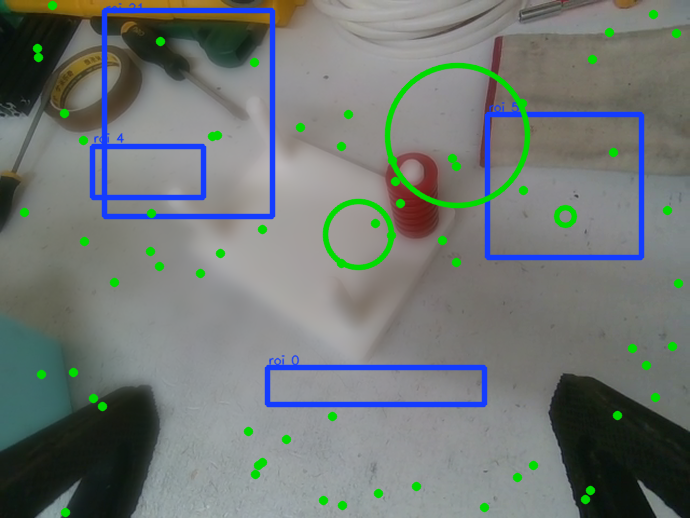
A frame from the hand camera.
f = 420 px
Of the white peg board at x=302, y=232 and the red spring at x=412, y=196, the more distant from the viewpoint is the white peg board.
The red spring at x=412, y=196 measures 2.8 centimeters across.
